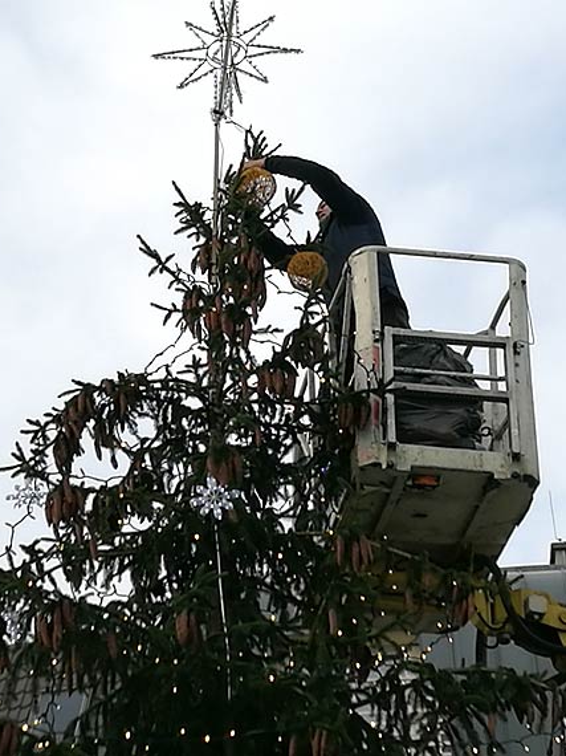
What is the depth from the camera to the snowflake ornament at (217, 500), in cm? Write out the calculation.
Edge pixels: (195, 490), (234, 509)
True size across the view: about 24.1 cm
Apparent size = sqrt((234 - 195)^2 + (509 - 490)^2) = 43 px
Focal length: about 1490 px
Distance from the camera = focal length * true size / apparent size = 1490 * 24.1 / 43 = 835.1 cm
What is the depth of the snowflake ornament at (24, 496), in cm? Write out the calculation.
Edge pixels: (6, 496), (45, 496)
True size across the view: about 23.2 cm
Apparent size = 45 - 6 = 39 px
Distance from the camera = focal length * true size / apparent size = 1490 * 23.2 / 39 = 886.4 cm
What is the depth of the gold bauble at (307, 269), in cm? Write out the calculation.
Edge pixels: (306, 250), (306, 292)
True size across the view: about 28.5 cm
Apparent size = 292 - 250 = 42 px
Distance from the camera = focal length * true size / apparent size = 1490 * 28.5 / 42 = 1011.1 cm
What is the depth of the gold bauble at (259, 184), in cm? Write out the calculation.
Edge pixels: (240, 174), (274, 194)
True size across the view: about 27.9 cm
Apparent size = sqrt((274 - 240)^2 + (194 - 174)^2) = 39 px
Distance from the camera = focal length * true size / apparent size = 1490 * 27.9 / 39 = 1065.9 cm
